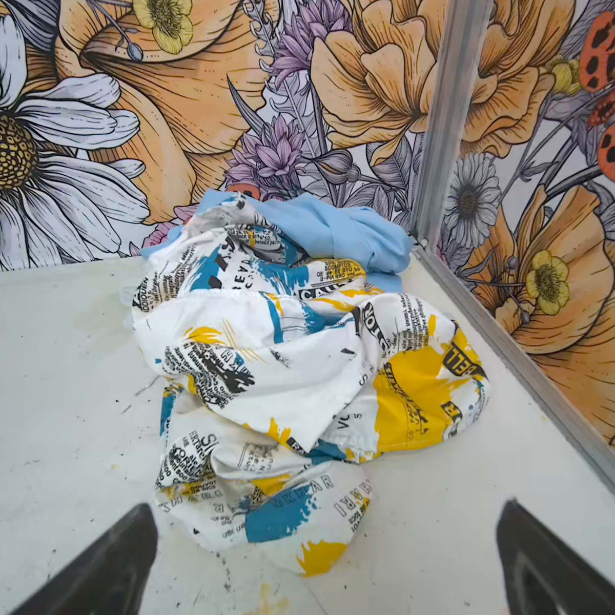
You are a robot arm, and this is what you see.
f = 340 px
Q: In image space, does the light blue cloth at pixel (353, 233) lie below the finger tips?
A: No.
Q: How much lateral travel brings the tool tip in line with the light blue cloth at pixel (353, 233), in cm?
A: From here, 3.1 centimeters to the right.
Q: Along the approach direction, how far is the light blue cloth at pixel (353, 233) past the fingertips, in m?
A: 0.272 meters more.
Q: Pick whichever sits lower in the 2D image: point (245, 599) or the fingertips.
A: Point (245, 599) is lower in the 2D image.
